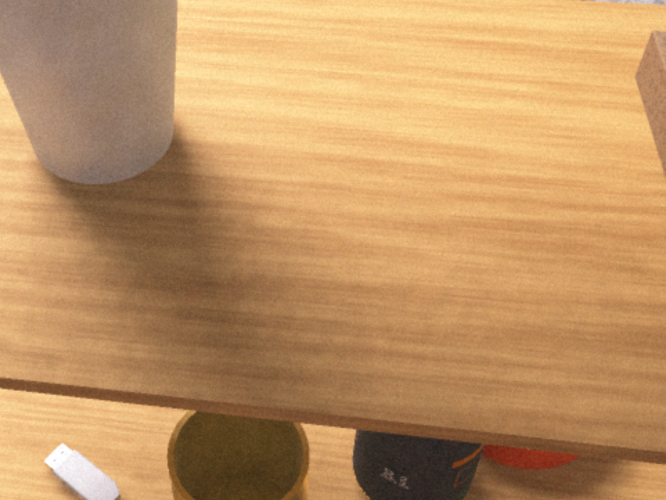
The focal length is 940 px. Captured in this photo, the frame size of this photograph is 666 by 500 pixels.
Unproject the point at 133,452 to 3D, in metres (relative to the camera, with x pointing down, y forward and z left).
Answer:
(0.116, 0.527, 0.114)

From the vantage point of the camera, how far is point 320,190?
35.6cm

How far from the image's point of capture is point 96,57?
0.987 feet

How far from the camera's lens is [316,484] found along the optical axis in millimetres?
522

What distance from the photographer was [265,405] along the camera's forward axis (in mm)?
295

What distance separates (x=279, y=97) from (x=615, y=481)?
29.7cm

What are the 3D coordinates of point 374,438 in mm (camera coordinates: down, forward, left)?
(93, 468, -20)

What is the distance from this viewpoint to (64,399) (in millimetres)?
546

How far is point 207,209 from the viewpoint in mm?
347

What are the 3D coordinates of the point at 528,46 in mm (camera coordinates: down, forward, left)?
(-87, 416, -83)

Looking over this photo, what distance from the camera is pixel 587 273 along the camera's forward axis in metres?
0.336

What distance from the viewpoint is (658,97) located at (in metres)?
0.377

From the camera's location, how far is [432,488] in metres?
0.479
